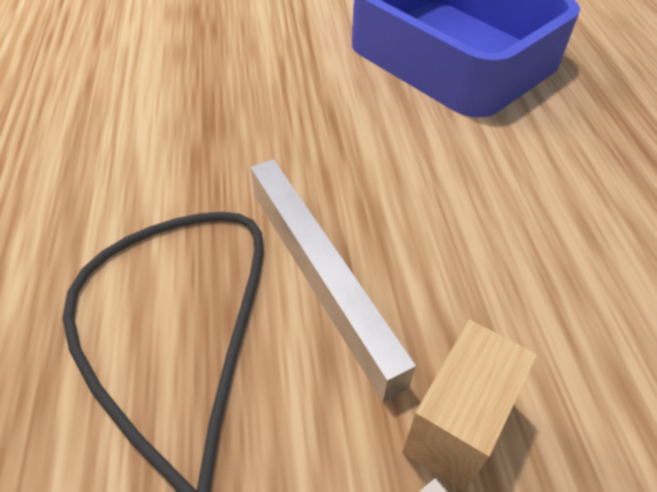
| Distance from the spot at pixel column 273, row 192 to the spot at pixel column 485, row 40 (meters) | 0.249 |
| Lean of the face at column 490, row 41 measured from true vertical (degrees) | 90 |
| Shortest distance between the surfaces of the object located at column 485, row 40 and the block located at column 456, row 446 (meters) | 0.198 |
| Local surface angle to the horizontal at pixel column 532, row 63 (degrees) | 90 |
